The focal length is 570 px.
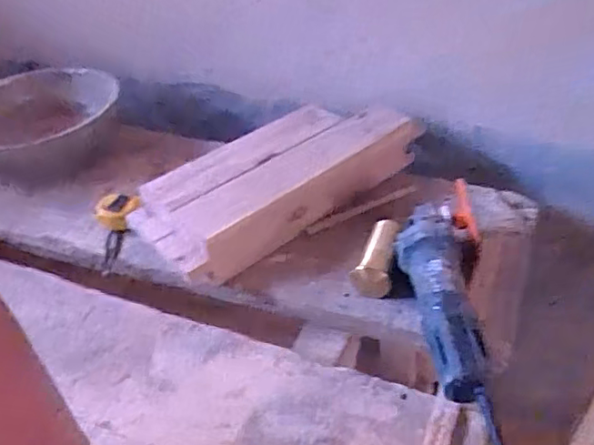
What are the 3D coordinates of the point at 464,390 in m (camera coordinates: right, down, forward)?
(0.159, 0.160, 0.527)

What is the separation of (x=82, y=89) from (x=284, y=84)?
39.5cm

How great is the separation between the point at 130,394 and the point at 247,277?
0.198 meters

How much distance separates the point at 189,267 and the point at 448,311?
314 millimetres

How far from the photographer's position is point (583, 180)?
901 millimetres

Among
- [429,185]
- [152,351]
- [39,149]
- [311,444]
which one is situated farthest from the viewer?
[39,149]

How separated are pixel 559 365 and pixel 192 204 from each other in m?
0.772

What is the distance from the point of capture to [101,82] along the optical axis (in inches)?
45.32

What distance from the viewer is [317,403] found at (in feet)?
1.902

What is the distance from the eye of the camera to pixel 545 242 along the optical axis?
0.927 meters

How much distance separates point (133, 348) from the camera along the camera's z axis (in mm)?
672

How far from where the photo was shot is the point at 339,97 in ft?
3.511

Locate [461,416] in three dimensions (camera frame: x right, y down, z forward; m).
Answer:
(0.160, 0.189, 0.538)

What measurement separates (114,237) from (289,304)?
295 millimetres

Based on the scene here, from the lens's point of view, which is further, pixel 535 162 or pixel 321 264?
pixel 535 162

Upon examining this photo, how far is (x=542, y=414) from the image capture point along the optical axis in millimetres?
1110

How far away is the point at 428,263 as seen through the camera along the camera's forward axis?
2.097 feet

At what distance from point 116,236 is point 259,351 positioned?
309 millimetres

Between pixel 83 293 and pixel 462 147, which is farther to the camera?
pixel 462 147

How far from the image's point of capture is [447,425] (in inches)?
21.02

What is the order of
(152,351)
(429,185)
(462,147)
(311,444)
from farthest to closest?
(462,147)
(429,185)
(152,351)
(311,444)

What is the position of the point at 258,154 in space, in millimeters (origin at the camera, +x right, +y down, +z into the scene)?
(-55, -99, 846)

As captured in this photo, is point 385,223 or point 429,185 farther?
point 429,185
